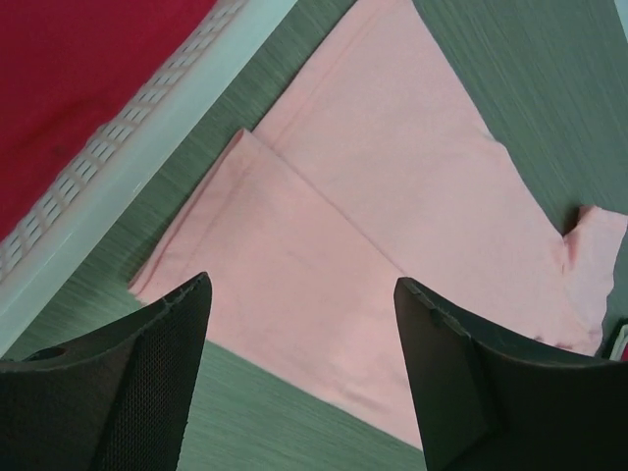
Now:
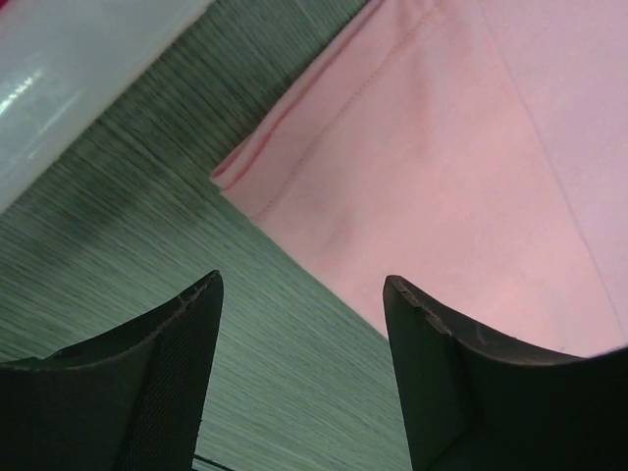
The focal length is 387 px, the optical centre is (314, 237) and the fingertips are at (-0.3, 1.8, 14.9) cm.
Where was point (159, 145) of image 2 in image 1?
[89, 275]
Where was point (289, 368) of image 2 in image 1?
[210, 418]
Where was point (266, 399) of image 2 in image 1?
[198, 449]
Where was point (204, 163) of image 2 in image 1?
[121, 280]
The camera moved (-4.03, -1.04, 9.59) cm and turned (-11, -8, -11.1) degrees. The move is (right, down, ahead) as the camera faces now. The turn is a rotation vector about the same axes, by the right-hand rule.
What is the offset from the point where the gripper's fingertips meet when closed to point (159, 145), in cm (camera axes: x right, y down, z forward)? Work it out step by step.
Same point in image 1: (89, 275)
Lens distortion: small
With the camera's turn undone = (89, 275) rotated by (11, 8, 11.1) degrees = (158, 164)
Shift in y = 164 - 145 = 19 px
Pixels from centre = 164 - 237 = -73 px
Depth = (focal length * move down - pixels from centre * move ahead) / shift = (387 * (-1.04) - (-73) * 9.59) / 19 = (-402.48 - (-700.07)) / 19 = 297.59 / 19 = 15.7 cm
Right of the camera = (x - centre x) * depth / focal length = (159 - 314) * 15.7 / 387 = -6.3 cm
Down from the camera = (y - centre y) * depth / focal length = (145 - 237) * 15.7 / 387 = -3.7 cm
Offset = (right, down, depth) - fingertips = (-6.3, -3.7, 15.7) - (-0.3, 1.8, 14.9) = (-6.0, -5.5, 0.8) cm
If I closed now, would that point be between the fingertips? no
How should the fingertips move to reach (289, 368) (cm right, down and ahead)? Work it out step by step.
Same point in image 1: (210, 418)
Lens distortion: small
With the camera's turn undone = (210, 418) rotated by (11, 8, 11.1) degrees = (248, 315)
Shift in y = 315 - 368 = -53 px
Pixels from centre = 315 - 237 = 78 px
Depth = (focal length * move down - pixels from centre * move ahead) / shift = (387 * (-1.04) - 78 * 9.59) / (-53) = (-402.48 - 748.02) / (-53) = -1150.5 / (-53) = 21.7 cm
Right of the camera = (x - centre x) * depth / focal length = (289 - 314) * 21.7 / 387 = -1.4 cm
Down from the camera = (y - centre y) * depth / focal length = (368 - 237) * 21.7 / 387 = 7.3 cm
Offset = (right, down, depth) - fingertips = (-1.4, 7.3, 21.7) - (-0.3, 1.8, 14.9) = (-1.1, 5.5, 6.8) cm
If I closed now, would that point be between the fingertips? no
